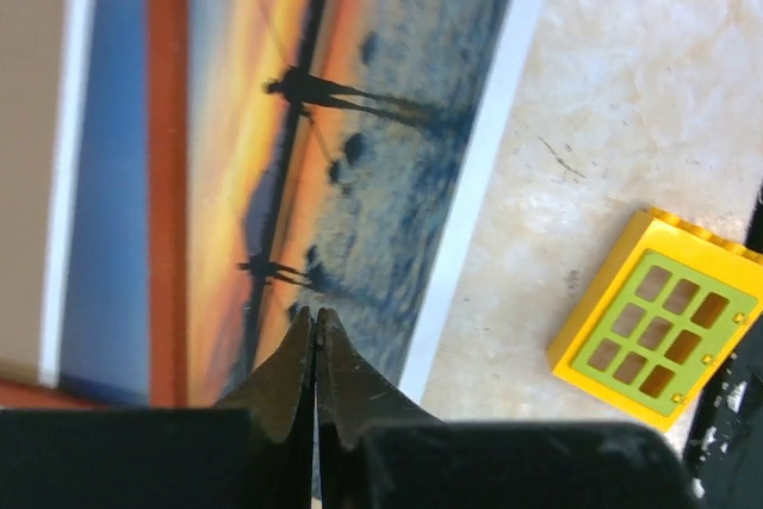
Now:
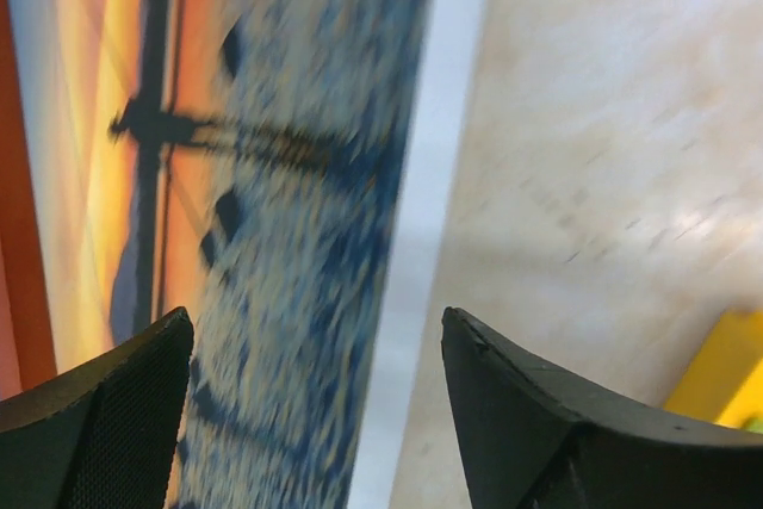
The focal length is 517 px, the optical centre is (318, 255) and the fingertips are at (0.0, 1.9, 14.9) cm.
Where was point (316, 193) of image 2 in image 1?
[416, 139]
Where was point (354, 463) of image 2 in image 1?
[421, 308]
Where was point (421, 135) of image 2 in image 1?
[486, 109]
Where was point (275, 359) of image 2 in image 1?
[374, 243]
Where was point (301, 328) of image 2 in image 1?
[394, 222]
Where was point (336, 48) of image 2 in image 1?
[440, 54]
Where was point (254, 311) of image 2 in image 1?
[363, 212]
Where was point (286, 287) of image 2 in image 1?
[388, 197]
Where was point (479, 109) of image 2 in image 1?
[520, 95]
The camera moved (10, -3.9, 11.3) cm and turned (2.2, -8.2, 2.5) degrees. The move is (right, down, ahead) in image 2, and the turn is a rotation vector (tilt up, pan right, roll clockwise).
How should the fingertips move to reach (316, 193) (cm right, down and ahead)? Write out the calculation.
Same point in image 1: (416, 139)
Lens distortion: small
Without the rotation = (416, 139) rotated by (-2.2, 8.2, -2.5) degrees = (489, 150)
Parallax in x = 489 - 316 = 173 px
Pixels from centre = 489 - 318 = 171 px
Depth = (focal length * move right - pixels from centre * move ahead) / parallax = (517 * 10 - 171 * 11.3) / 173 = (5170 - 1932.3) / 173 = 3237.7 / 173 = 18.7 cm
Right of the camera = (x - centre x) * depth / focal length = (316 - 318) * 18.7 / 517 = -0.1 cm
Down from the camera = (y - centre y) * depth / focal length = (193 - 255) * 18.7 / 517 = -2.2 cm
From the fingertips = (right, down, depth) - fingertips = (-0.1, -2.2, 18.7) - (0.0, 1.9, 14.9) = (-0.1, -4.1, 3.8) cm
If I closed now, would that point be between the fingertips? no
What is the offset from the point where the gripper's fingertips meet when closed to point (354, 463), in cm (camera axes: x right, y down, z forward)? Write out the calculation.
Same point in image 1: (421, 308)
Lens distortion: small
Without the rotation = (421, 308) rotated by (-2.2, 8.2, -2.5) degrees = (504, 324)
Parallax in x = 504 - 354 = 150 px
Pixels from centre = 504 - 318 = 186 px
Depth = (focal length * move right - pixels from centre * move ahead) / parallax = (517 * 10 - 186 * 11.3) / 150 = (5170 - 2101.8) / 150 = 3068.2 / 150 = 20.5 cm
Right of the camera = (x - centre x) * depth / focal length = (354 - 318) * 20.5 / 517 = 1.4 cm
Down from the camera = (y - centre y) * depth / focal length = (463 - 255) * 20.5 / 517 = 8.2 cm
From the fingertips = (right, down, depth) - fingertips = (1.4, 8.2, 20.5) - (0.0, 1.9, 14.9) = (1.4, 6.3, 5.6) cm
If I closed now, would that point be between the fingertips? no
